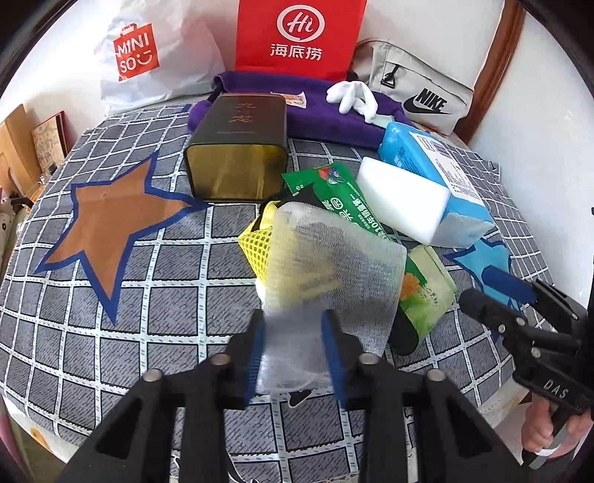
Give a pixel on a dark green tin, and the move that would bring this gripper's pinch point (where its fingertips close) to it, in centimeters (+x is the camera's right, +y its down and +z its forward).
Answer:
(237, 148), offset (-4.0, -11.4, 1.7)

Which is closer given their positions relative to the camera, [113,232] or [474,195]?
[113,232]

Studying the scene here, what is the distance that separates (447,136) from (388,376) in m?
0.656

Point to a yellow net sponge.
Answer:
[256,245]

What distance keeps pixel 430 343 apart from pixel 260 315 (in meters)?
0.144

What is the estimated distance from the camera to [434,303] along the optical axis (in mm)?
140

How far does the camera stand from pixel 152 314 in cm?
13.2

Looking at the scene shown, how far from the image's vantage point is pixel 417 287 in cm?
14.3

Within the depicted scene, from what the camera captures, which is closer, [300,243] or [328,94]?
[300,243]

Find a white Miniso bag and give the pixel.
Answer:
(148, 62)

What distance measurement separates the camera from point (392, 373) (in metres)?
0.068

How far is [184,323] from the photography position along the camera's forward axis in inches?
5.26

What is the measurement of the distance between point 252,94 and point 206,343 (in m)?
0.242

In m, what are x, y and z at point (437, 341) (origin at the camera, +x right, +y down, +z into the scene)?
(0.122, 0.070, 0.156)

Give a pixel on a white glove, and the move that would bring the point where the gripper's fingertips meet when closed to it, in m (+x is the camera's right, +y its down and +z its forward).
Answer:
[352, 97], offset (0.101, -0.311, 0.180)

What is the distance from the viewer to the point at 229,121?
15.8 cm

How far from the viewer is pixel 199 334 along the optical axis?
0.435 ft

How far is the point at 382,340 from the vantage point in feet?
0.420

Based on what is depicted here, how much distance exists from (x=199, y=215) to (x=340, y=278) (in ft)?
0.420

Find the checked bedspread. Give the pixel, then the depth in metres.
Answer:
(111, 334), 0.117 metres

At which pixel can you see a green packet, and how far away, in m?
(342, 200), 0.166 m

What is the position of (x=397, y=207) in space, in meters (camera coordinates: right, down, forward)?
(0.083, -0.041, 0.167)

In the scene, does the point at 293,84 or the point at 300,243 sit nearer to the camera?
the point at 300,243
